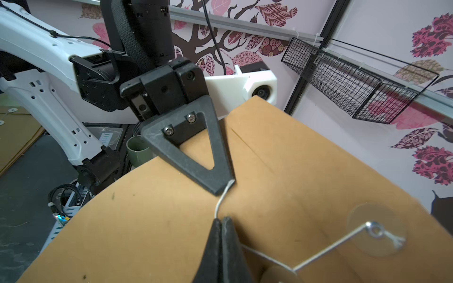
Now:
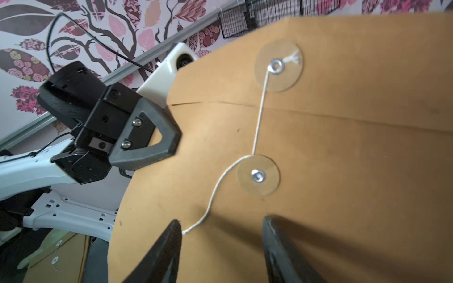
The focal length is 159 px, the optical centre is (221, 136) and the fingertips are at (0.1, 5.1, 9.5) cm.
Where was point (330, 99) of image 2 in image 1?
out of view
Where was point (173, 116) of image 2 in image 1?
[228, 144]
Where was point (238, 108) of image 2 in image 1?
[309, 222]
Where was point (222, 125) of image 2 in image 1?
[285, 221]
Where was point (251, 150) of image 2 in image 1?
[294, 266]
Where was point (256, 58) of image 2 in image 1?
[362, 205]
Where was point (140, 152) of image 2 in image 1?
[180, 157]
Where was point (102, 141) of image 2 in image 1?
[145, 103]
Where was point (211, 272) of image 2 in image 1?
out of view
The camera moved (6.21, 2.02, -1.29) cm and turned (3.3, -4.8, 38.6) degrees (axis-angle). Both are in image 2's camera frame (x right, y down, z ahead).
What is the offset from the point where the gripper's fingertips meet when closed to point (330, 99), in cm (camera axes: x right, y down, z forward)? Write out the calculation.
In image 1: out of view, so can't triangulate
Estimated depth ≈ 7.6 cm
Right of the camera ≈ 5.3 cm
Down from the camera ≈ -1.6 cm
From the fingertips = (right, down, depth) - fingertips = (5.3, -1.6, 7.6) - (0.1, 5.1, 9.5) = (5.2, -6.7, -1.9) cm
Is that point where the fingertips would close? no
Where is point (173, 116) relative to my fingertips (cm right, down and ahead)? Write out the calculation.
In image 1: (228, 144)
Lens distortion: small
With the camera's turn undone = (228, 144) rotated by (-3.3, 4.8, -38.6) degrees = (247, 142)
Shift in x = 247 - 173 = 74 px
Pixels from centre = 247 - 221 = 26 px
Depth = (focal length × move right - pixels from centre × move ahead) / shift = (159 × 6.21 - 26 × (-1.29)) / 74 = (987.39 - (-33.54)) / 74 = 1020.93 / 74 = 13.8 cm
Right of the camera = (x - centre x) × depth / focal length = (173 - 221) × 13.8 / 159 = -4.2 cm
Down from the camera = (y - centre y) × depth / focal length = (116 - 136) × 13.8 / 159 = -1.7 cm
From the fingertips = (right, down, depth) - fingertips = (-4.2, -1.7, 13.8) - (0.1, 5.1, 9.5) = (-4.3, -6.8, 4.3) cm
Is that point where the fingertips would close? no
